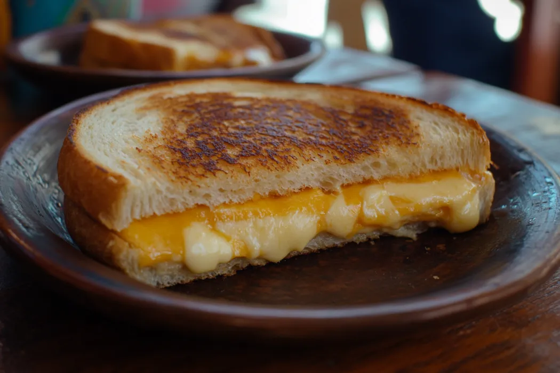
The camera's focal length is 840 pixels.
i need the depth for the sandwich bread @ 262,172
[cm] Just the number.
27
What's the range from the camera to point 304,186? [cm] Just the number.
28
From the pale melted cheese @ 303,219, how far is the sandwich bread @ 262,172? [cm] Just the number.
2
Depth estimate for point 195,199, please. [cm] Just the number.
27
